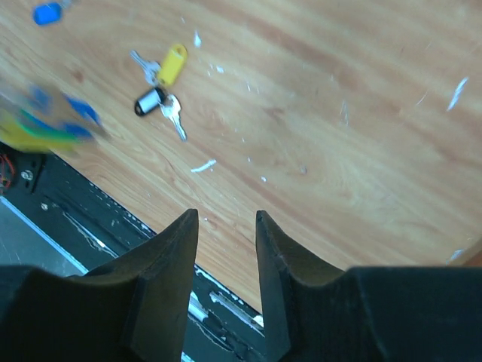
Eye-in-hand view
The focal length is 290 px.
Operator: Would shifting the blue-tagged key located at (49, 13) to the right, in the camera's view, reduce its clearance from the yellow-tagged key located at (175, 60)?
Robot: yes
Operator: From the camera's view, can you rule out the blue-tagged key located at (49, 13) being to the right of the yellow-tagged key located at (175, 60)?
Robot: yes
